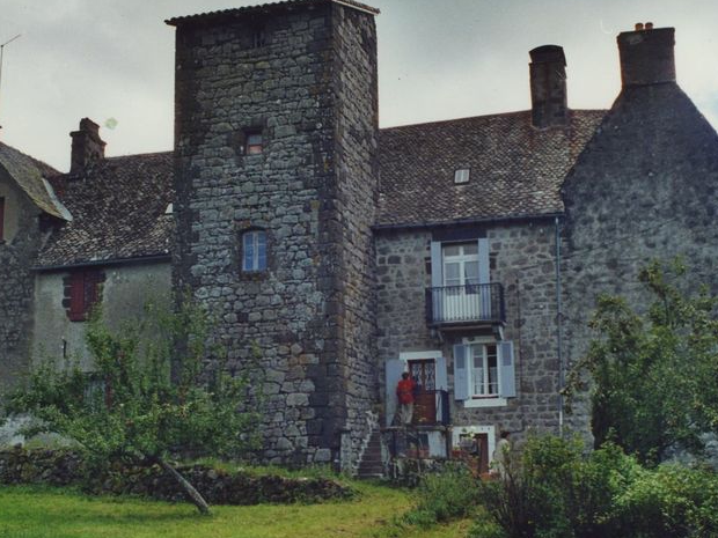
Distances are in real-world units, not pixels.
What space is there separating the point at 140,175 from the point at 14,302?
4818 millimetres

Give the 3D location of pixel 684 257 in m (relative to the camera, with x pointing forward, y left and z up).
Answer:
(22.94, -6.96, 0.25)

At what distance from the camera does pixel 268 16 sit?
2378 cm

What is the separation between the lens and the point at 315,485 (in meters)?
18.7

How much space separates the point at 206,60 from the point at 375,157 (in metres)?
4.51

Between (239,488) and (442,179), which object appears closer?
(239,488)

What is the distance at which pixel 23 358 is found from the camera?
88.4 feet

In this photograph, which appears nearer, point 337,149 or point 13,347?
point 337,149

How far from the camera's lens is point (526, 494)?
14675mm

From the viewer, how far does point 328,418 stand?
70.8 feet

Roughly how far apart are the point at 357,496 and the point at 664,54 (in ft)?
40.5

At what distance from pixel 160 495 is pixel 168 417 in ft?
10.4

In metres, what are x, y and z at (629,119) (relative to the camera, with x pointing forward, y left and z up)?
(23.95, -5.98, 3.30)

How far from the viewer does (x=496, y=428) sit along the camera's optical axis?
23.2m

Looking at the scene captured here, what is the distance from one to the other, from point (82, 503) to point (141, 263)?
362 inches

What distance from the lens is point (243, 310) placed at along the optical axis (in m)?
22.9

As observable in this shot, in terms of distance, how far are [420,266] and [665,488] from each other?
37.5ft

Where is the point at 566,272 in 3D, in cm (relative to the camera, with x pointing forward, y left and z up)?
(2356, -454, -7)

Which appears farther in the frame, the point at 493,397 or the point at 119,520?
the point at 493,397

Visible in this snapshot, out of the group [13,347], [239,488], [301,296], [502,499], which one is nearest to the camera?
[502,499]

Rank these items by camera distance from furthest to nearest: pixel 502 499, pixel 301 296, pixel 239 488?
pixel 301 296
pixel 239 488
pixel 502 499

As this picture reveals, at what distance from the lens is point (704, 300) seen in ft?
55.9

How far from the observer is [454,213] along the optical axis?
80.4 ft
